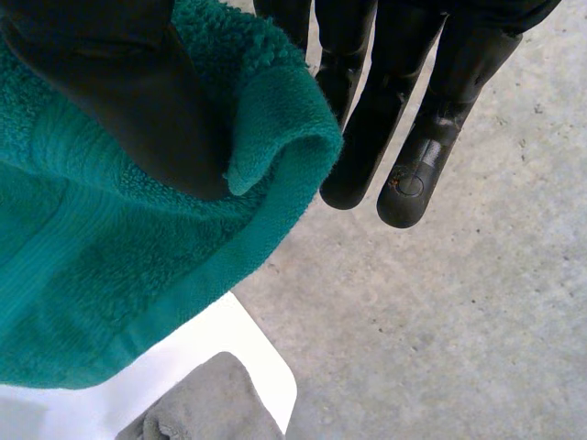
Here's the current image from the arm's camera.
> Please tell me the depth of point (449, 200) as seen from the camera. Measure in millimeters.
644
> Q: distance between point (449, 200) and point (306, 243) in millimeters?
275
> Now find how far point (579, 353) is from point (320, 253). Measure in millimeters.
494
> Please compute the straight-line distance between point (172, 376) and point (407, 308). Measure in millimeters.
437
